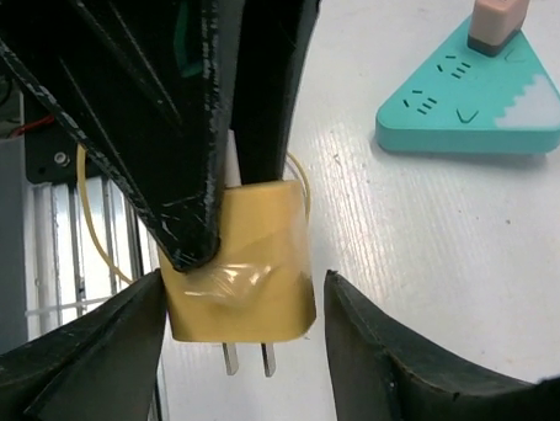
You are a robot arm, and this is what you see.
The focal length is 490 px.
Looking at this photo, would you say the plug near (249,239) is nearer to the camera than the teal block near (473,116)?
yes
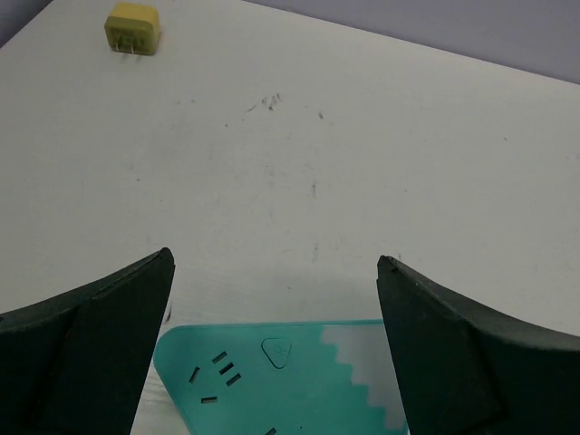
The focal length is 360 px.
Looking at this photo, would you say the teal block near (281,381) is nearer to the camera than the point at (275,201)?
yes
